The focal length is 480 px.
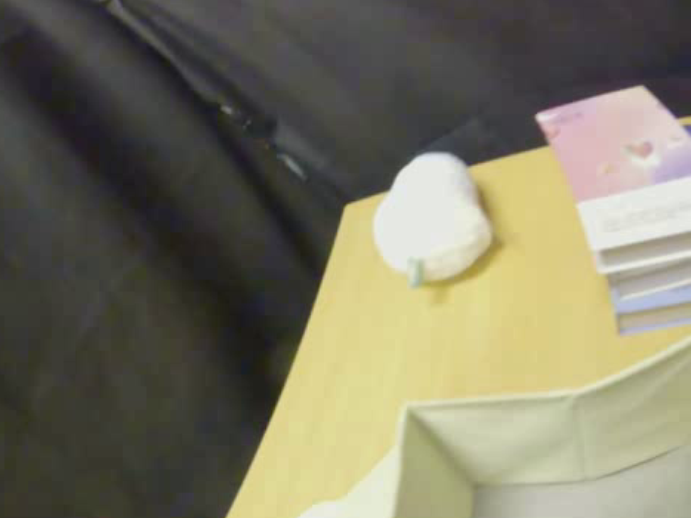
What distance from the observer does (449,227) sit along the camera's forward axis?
0.543 meters

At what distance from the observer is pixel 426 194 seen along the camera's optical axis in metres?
0.562

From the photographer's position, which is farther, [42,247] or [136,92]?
[136,92]

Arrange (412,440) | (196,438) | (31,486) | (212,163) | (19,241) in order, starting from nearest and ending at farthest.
1. (412,440)
2. (31,486)
3. (19,241)
4. (196,438)
5. (212,163)

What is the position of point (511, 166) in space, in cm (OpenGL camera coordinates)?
(25.8, 16.4, -69.4)

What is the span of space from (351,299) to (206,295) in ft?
0.703

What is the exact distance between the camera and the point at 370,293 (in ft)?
2.205

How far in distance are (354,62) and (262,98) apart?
0.190m

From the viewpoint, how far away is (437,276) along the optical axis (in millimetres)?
575

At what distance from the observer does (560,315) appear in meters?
0.465

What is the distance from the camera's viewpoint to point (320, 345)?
0.651 meters

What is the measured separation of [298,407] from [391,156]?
1.793ft

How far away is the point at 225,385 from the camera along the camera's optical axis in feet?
2.229

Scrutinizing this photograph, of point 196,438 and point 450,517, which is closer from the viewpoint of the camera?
point 450,517

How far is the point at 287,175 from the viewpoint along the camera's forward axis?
2.973 ft

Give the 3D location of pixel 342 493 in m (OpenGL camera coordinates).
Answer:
(0.013, -0.270, -0.450)

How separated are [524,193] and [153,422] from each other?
618 millimetres

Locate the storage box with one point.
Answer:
(591, 502)
